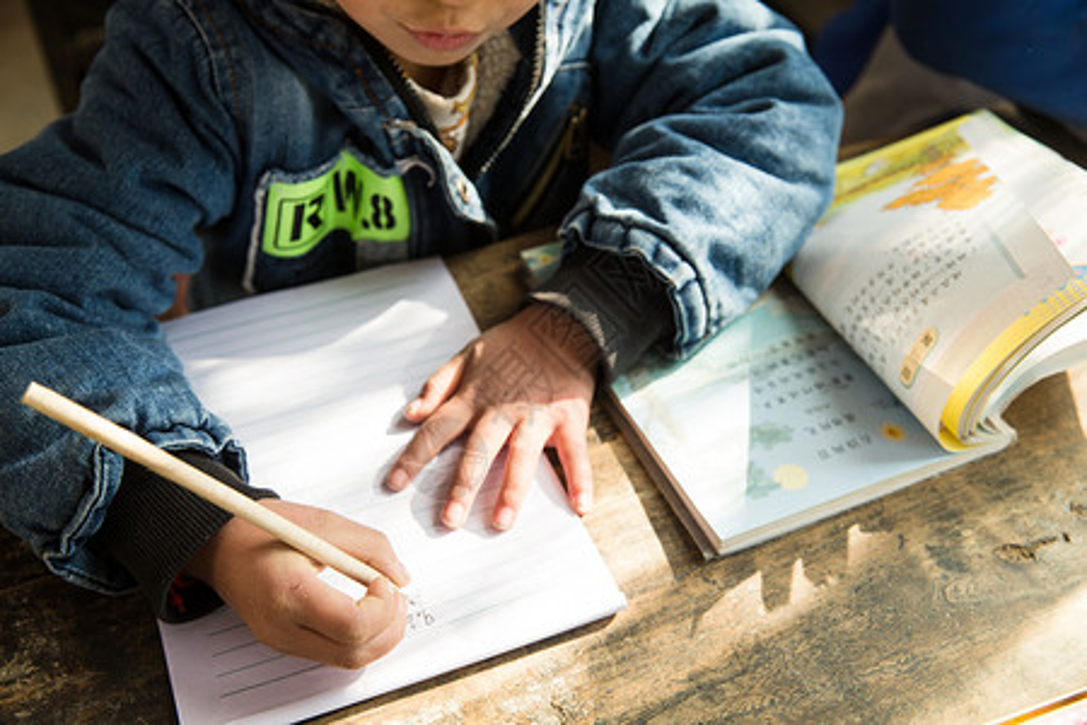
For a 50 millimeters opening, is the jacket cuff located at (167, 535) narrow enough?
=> no
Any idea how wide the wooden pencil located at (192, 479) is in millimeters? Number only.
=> 7
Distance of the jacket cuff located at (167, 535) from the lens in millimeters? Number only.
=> 604
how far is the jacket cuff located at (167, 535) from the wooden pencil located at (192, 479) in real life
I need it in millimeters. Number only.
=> 94
